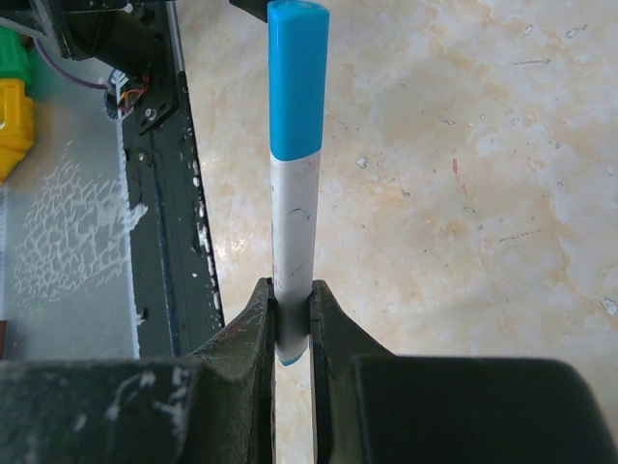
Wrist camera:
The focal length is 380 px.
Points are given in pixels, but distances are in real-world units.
<question>Now find how far point [15, 106] is from point [616, 303].</question>
<answer>Approximately 31.9 inches.</answer>
<question>Assess if point [616, 303] is at a larger distance from the camera than point [471, 29]. Reply YES or NO.</question>
<answer>NO</answer>
<question>Are the camera and point [274, 235] more than 2 inches apart? Reply YES or NO.</question>
<answer>YES</answer>
<question>the depth at point [225, 420]?</question>
<answer>Somewhere near 1.9 inches.</answer>
